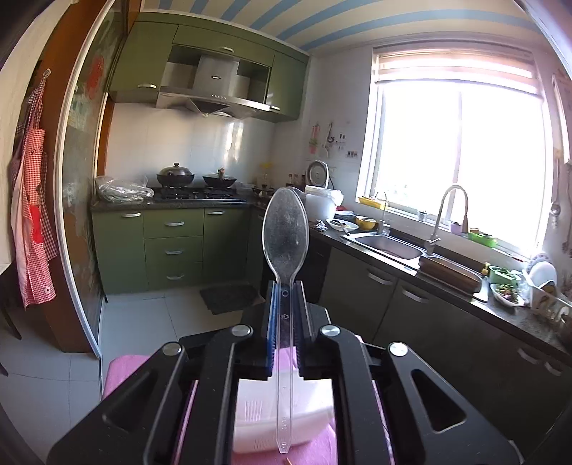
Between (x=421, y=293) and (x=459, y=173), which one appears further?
(x=459, y=173)

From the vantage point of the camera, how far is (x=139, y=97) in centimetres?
123.4

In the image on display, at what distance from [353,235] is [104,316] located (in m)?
1.81

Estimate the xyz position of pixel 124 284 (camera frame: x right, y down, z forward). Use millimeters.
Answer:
(-1226, 389, 1350)

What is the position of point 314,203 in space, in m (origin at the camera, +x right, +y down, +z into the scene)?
(0.195, -0.196, 1.361)

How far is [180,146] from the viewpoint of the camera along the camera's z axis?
1.73 meters

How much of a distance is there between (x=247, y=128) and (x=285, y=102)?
1.644ft

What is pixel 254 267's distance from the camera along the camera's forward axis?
182.2 cm

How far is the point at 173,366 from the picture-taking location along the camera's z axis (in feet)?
0.19

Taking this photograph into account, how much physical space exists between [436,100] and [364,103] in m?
0.59

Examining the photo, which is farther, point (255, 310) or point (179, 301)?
point (179, 301)

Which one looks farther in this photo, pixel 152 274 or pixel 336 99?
pixel 336 99

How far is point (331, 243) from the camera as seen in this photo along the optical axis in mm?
1096

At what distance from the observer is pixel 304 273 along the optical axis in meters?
1.29

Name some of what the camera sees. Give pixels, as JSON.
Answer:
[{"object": "clear spoon", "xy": [285, 229]}]

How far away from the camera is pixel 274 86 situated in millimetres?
1676

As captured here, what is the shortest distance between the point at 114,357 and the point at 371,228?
5.995ft

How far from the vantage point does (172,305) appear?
1.51 m
